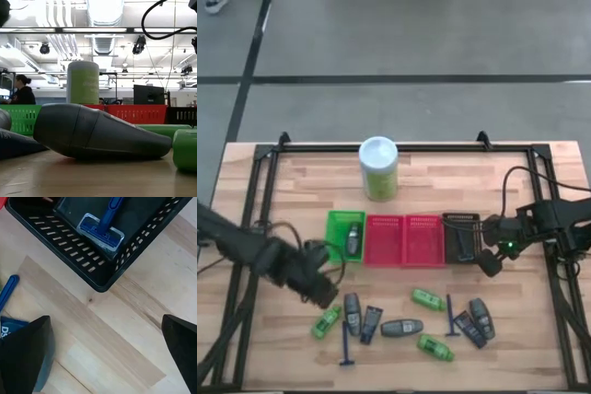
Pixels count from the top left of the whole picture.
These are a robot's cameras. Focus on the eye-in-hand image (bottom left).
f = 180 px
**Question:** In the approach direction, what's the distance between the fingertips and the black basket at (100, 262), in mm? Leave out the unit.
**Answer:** 77

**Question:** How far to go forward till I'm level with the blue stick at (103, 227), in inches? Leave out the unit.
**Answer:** 3.2

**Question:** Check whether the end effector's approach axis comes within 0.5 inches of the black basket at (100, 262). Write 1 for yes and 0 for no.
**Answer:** 0

